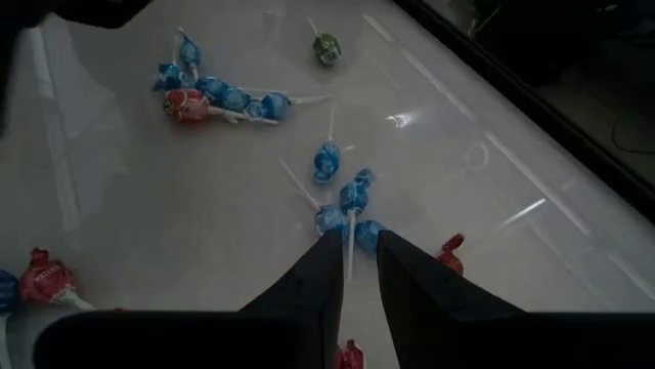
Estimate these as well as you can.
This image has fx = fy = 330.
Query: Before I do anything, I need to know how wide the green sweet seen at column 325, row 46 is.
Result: approx. 0.030 m
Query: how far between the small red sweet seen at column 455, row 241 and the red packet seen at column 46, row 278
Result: approx. 0.237 m
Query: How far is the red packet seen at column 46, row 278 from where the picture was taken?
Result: approx. 0.167 m
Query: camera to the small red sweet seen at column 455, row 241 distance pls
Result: approx. 0.226 m
